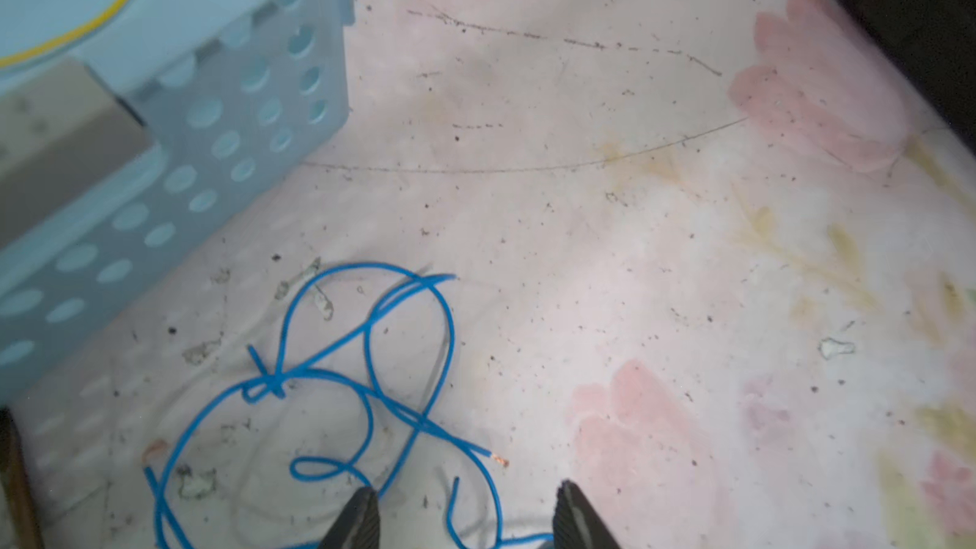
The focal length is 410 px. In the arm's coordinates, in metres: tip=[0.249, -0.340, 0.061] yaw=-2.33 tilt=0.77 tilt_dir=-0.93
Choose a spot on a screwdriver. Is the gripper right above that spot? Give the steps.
Screwdriver: at (18, 491)
Where the gripper would land: (445, 477)
Offset right in the image ~ -0.122 m
Offset up in the image ~ 0.001 m
Image right, in the arm's axes = (cos(yaw), sin(yaw)) = (cos(-2.33), sin(-2.33)) = (-0.688, -0.725)
Image up, in the arm's axes = (-sin(yaw), cos(yaw)) = (0.725, -0.688)
Move = offset right * image right + offset up * image up = -0.122 * (-0.688, -0.725) + 0.001 * (0.725, -0.688) = (0.085, 0.088) m
Goal = tip + move = (0.249, -0.340) + (0.085, 0.088) = (0.334, -0.252) m
Distance to move = sqrt(0.085**2 + 0.088**2) = 0.122 m
Lined up (within 0.02 m)? 0.122 >= 0.02, so no
